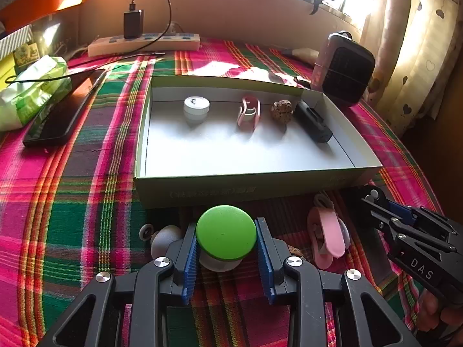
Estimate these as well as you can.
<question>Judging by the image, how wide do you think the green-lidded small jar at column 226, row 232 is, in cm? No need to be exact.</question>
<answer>3 centimeters</answer>
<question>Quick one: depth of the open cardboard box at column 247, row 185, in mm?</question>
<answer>135 millimeters</answer>
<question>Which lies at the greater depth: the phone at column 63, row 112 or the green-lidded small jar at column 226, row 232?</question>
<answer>the phone</answer>
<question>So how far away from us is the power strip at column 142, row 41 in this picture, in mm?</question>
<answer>319 millimeters</answer>
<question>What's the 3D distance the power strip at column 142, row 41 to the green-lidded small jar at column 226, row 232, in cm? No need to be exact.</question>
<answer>41 centimeters</answer>
